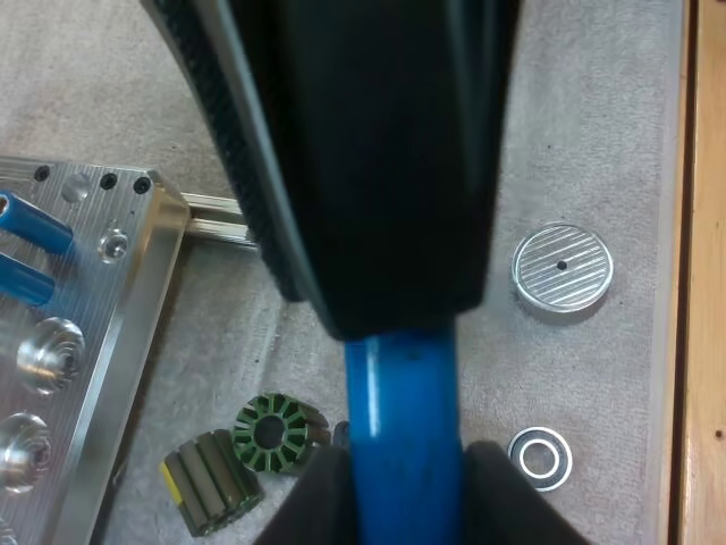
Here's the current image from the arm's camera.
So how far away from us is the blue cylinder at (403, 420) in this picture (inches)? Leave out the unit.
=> 3.2
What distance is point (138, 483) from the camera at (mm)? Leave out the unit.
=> 380
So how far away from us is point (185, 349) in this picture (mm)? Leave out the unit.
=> 398
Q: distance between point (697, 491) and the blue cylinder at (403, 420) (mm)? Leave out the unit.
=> 289
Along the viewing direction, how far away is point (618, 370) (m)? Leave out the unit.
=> 0.343
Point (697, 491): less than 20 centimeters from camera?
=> No
